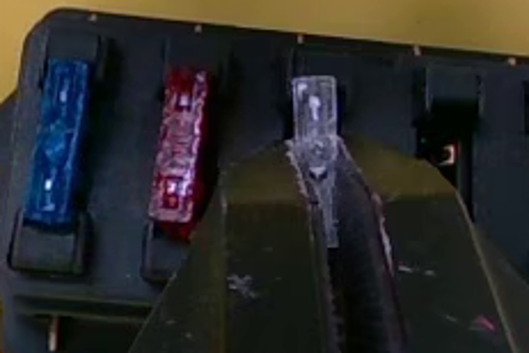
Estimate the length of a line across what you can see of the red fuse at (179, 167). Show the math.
Real span ~ 2.2 cm
Edges: (172, 234), (190, 67)
Apparent span = sqrt((190 - 172)**2 + (234 - 67)**2) = 168 px
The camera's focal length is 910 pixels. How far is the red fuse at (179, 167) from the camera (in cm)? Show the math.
Depth = focal length * real span / apparent span = 910 * 2.2 / 168 = 11.9 cm
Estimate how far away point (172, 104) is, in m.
0.121
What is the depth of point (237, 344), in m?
0.064
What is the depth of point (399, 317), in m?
0.066
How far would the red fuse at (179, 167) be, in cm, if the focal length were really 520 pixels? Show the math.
Depth = focal length * real span / apparent span = 520 * 2.2 / 168 = 6.8 cm
